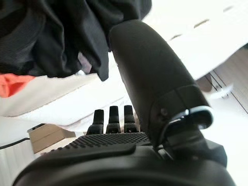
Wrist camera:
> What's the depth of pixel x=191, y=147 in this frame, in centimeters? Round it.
About 5 cm.
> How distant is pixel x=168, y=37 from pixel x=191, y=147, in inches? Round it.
I get 18 in.
